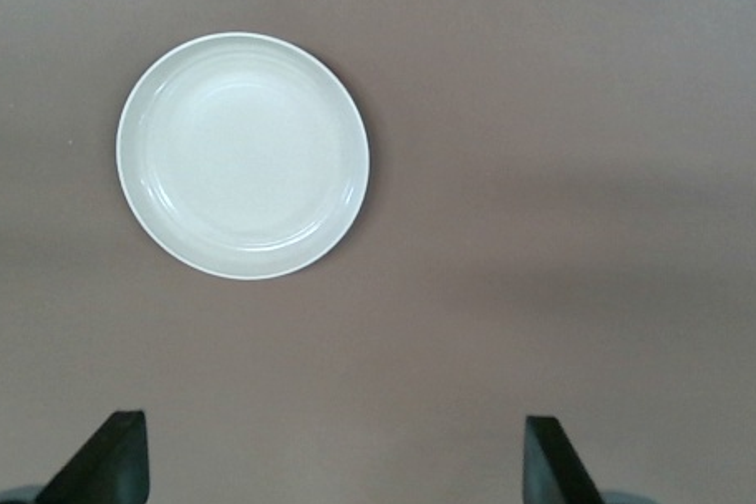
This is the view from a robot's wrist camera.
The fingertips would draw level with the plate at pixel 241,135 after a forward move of thirty-seven centimetres.
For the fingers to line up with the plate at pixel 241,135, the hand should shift ten centimetres left.
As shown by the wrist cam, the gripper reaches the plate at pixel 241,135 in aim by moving up.
